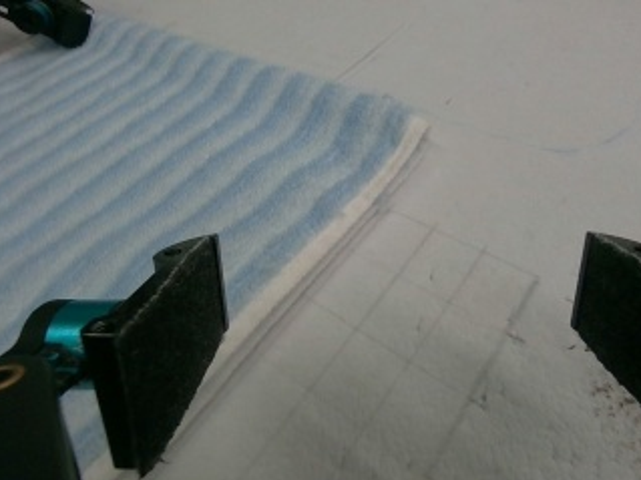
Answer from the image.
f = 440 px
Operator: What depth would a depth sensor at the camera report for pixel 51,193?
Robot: The depth is 20.1 centimetres.
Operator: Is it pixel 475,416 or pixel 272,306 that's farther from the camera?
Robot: I think pixel 272,306.
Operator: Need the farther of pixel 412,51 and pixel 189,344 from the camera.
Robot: Pixel 412,51 is the farther one.
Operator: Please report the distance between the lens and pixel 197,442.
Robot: The depth is 12.4 centimetres.
